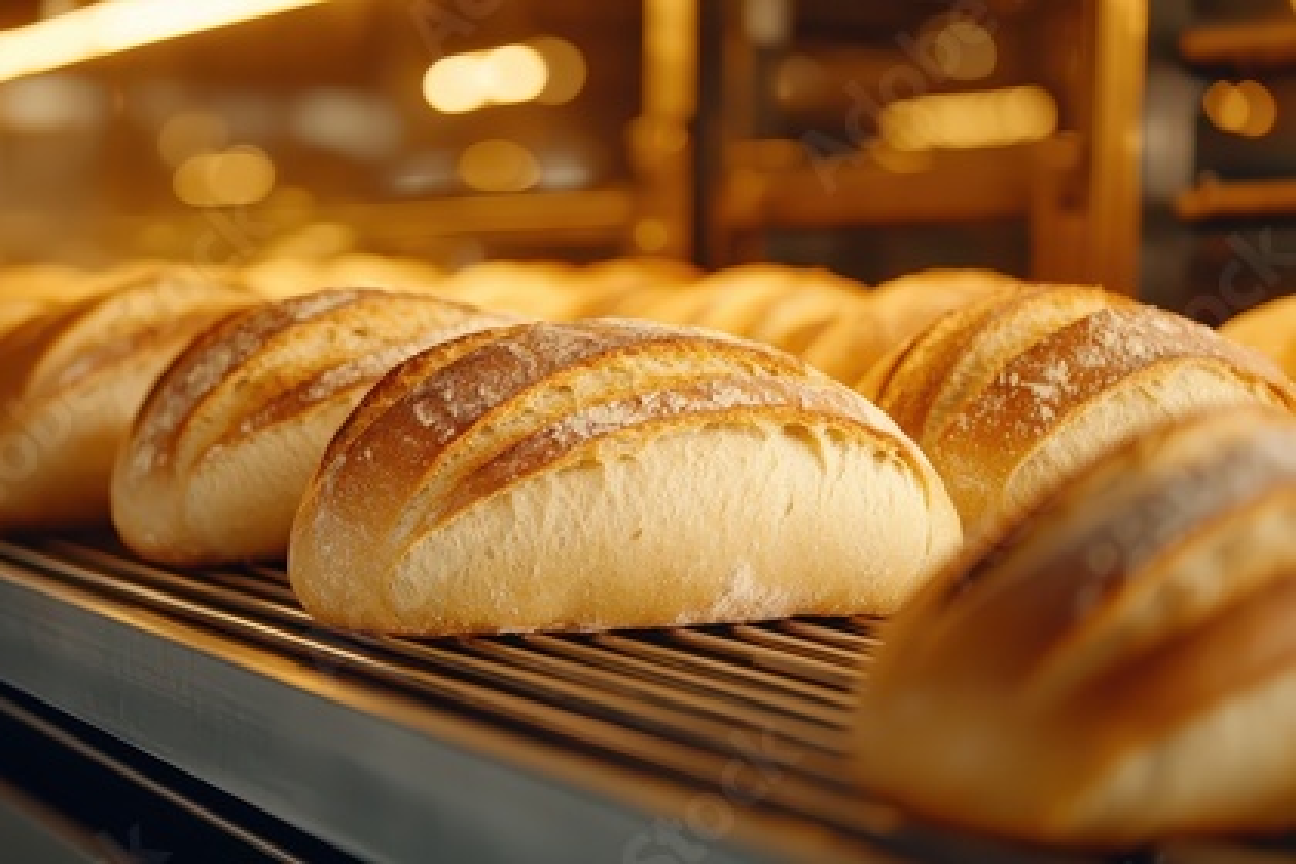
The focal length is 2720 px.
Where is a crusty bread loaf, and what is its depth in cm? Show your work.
Pixel: (612, 489)
Opposite edges: (310, 495), (939, 489)
Span in the image = sqrt((939 - 310)^2 + (495 - 489)^2) = 629 px
Real span: about 22.0 cm
Distance = focal length * real span / span in the image = 2720 * 22.0 / 629 = 95.1 cm
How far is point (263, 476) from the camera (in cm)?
105.5
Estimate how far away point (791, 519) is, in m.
0.961
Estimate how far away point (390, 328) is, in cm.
108.3
